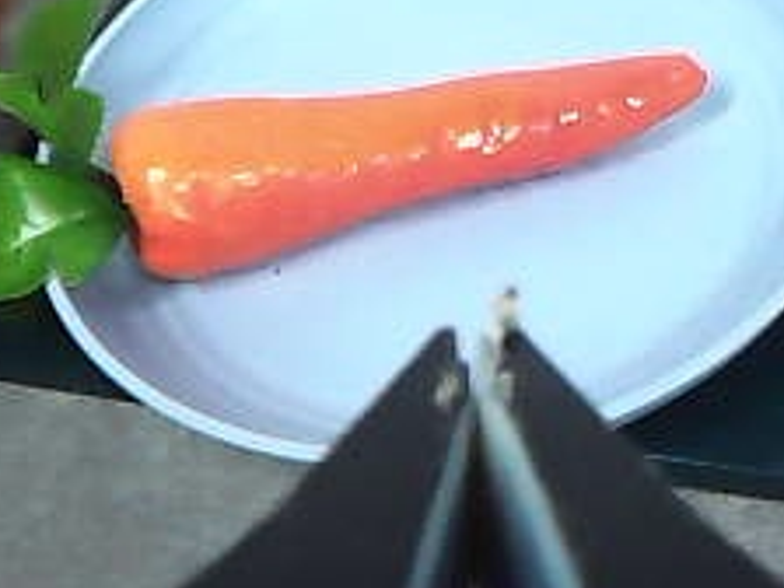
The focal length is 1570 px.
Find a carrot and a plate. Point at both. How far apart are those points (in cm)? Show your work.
Carrot: at (232, 183), depth ≈ 34.7 cm
Plate: at (652, 260), depth ≈ 35.5 cm
Gap in the image plane ≈ 9.5 cm
Depth gap = 35.5 − 34.7 = 0.8 cm
Distance = √(gap in the image plane² + depth gap²) = √(9.5² + 0.8²) = 9.5 cm
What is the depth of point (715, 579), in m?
0.088
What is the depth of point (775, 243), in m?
0.345
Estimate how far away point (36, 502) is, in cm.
34.7
